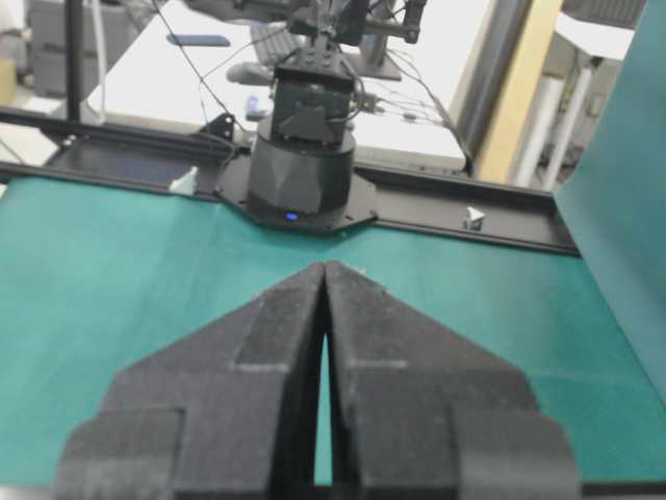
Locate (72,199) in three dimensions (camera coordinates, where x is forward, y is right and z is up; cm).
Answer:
(71.5, -27.0, 6.4)

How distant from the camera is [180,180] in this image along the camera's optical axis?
2.499 feet

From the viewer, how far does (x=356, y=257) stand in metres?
0.731

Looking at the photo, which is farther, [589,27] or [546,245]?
[589,27]

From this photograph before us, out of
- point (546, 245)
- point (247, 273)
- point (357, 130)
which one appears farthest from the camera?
point (357, 130)

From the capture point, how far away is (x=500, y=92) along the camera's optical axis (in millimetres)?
1961

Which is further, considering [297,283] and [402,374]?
[297,283]

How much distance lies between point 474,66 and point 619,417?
154.5 cm

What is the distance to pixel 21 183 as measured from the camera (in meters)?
0.716

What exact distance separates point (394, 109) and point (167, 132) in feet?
1.575

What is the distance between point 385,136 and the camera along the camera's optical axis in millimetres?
1078

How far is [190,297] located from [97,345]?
10.6 cm

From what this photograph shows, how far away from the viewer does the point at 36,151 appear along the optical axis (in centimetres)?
83.8

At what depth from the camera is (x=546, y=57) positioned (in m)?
1.947

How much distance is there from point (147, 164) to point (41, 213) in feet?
0.579

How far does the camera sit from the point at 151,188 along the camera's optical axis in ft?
2.512

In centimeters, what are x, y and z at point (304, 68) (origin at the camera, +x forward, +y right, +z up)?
(72.6, -2.6, 20.5)

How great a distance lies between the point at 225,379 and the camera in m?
0.087

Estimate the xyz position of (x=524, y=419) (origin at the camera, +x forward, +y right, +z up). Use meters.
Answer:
(0.080, 0.023, -0.019)

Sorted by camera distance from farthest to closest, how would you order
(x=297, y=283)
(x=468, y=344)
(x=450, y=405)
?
(x=297, y=283) → (x=468, y=344) → (x=450, y=405)

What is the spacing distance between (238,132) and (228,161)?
104 millimetres

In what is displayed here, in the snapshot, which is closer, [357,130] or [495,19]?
[357,130]
